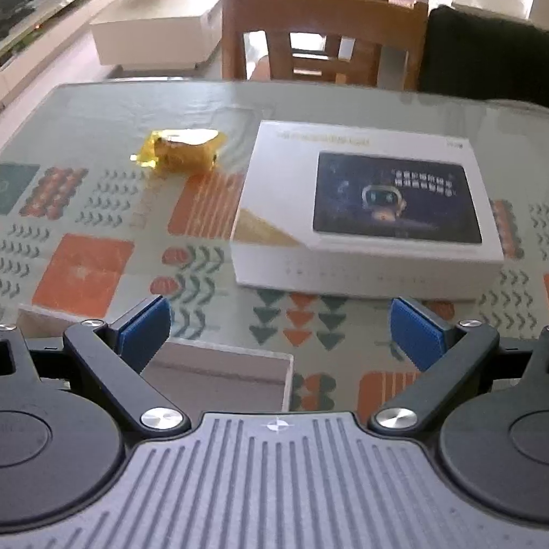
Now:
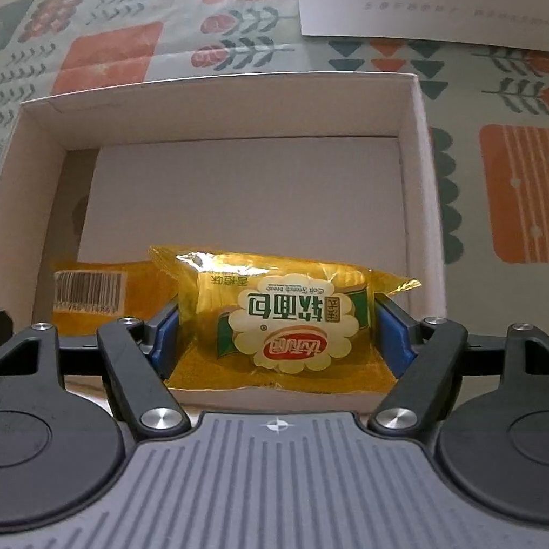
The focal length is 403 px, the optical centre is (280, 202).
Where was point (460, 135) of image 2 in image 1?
[342, 381]
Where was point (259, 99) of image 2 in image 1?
[185, 352]
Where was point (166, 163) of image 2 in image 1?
hidden
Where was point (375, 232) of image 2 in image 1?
hidden
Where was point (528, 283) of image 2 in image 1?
hidden
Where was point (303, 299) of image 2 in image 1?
hidden
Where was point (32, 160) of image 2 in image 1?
hidden
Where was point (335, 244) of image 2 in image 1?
hidden
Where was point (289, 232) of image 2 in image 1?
hidden
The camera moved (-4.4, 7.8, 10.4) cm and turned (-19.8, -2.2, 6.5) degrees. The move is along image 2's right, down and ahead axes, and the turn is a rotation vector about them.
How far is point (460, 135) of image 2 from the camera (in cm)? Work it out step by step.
Match in image 1: (342, 381)
Lens distortion: too large to triangulate
Depth by eye: about 25.7 cm
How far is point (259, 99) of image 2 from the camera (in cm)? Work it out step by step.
Match in image 1: (185, 352)
Lens distortion: too large to triangulate
Depth by eye: about 22.5 cm
